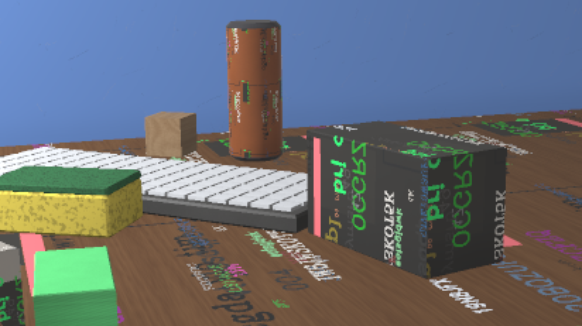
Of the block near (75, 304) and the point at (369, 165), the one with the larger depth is the point at (369, 165).
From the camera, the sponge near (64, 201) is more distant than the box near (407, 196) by 10 cm.
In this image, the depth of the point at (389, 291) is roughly 62 cm.
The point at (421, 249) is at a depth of 64 cm.
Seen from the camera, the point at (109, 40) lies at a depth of 115 cm.
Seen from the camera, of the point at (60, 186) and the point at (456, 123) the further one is the point at (456, 123).
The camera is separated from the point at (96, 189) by 74 cm.
